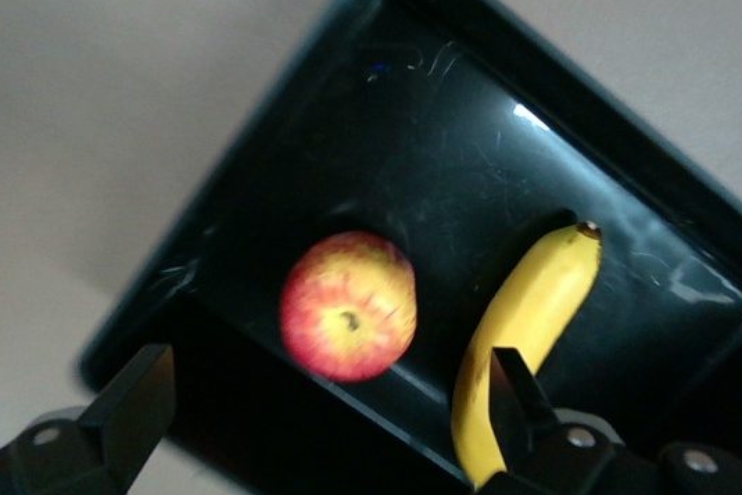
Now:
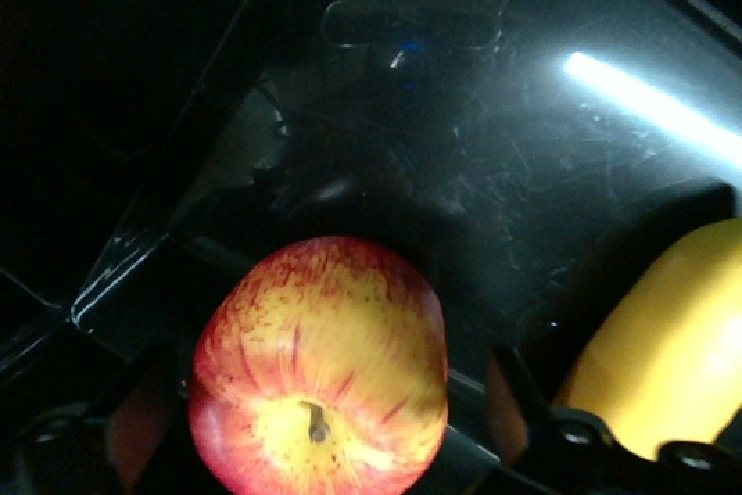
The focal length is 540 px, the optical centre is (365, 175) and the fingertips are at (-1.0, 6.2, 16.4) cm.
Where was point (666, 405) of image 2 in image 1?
[527, 321]
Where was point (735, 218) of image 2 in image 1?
[568, 226]
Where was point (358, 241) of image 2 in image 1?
[369, 234]
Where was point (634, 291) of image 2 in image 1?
[518, 265]
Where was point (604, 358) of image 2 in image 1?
[500, 301]
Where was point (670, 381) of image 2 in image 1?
[530, 309]
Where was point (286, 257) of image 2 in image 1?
[333, 241]
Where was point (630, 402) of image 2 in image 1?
[510, 321]
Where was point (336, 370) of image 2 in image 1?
[364, 292]
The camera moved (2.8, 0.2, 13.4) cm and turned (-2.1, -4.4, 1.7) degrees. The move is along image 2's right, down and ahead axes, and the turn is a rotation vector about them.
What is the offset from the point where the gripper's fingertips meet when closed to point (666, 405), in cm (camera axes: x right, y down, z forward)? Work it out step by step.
In image 1: (527, 321)
Lens distortion: small
Corrected for the turn = (527, 321) rotated by (2.1, 4.4, -1.7) degrees = (576, 298)
Shift in y = 298 − 405 = -107 px
Pixels from centre = 298 − 175 = 123 px
Depth = (focal length × move down − pixels from centre × move ahead) ÷ shift = (540 × 0.2 − 123 × 13.4) ÷ (-107) = (108 − 1648.2) ÷ (-107) = -1540.2 ÷ (-107) = 14.4 cm
Right of the camera = (x − centre x) × depth ÷ focal length = (666 − 365) × 14.4 ÷ 540 = 8.0 cm
Down from the camera = (y − centre y) × depth ÷ focal length = (405 − 175) × 14.4 ÷ 540 = 6.1 cm
Offset = (right, down, depth) − fingertips = (8.0, 6.1, 14.4) − (-1.0, 6.2, 16.4) = (9.0, -0.1, -2.0) cm
Between the fingers? no
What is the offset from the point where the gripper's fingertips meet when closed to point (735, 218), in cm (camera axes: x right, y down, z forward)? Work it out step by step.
In image 1: (568, 226)
Lens distortion: small
Corrected for the turn = (568, 226) rotated by (2.1, 4.4, -1.7) degrees = (617, 201)
Shift in x = 617 − 735 = -118 px
Pixels from centre = 617 − 365 = 252 px
Depth = (focal length × move right − pixels from centre × move ahead) ÷ shift = (540 × 2.8 − 252 × 13.4) ÷ (-118) = (1512 − 3376.8) ÷ (-118) = -1864.8 ÷ (-118) = 15.8 cm
Right of the camera ≈ 11.0 cm
Down from the camera ≈ 1.3 cm
Offset = (right, down, depth) − fingertips = (11.0, 1.3, 15.8) − (-1.0, 6.2, 16.4) = (12.0, -4.9, -0.6) cm
Between the fingers? no
